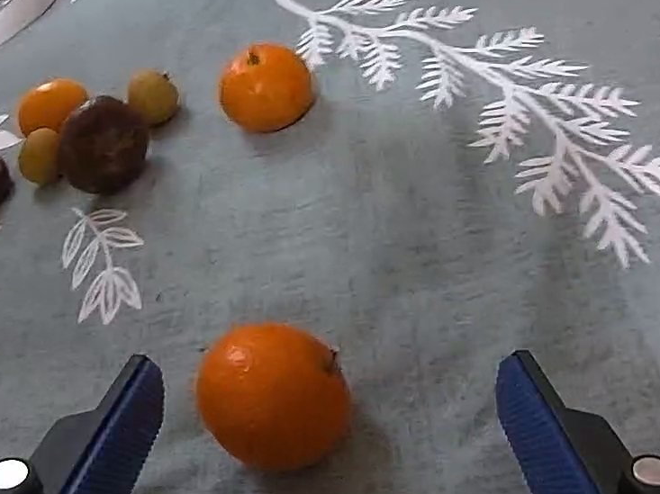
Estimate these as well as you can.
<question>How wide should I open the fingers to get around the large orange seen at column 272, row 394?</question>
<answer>Something like 3 centimeters.</answer>
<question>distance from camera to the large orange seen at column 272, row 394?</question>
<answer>I'd say 12 centimeters.</answer>
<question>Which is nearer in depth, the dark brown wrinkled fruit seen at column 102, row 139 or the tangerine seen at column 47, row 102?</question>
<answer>The closer one is the dark brown wrinkled fruit.</answer>
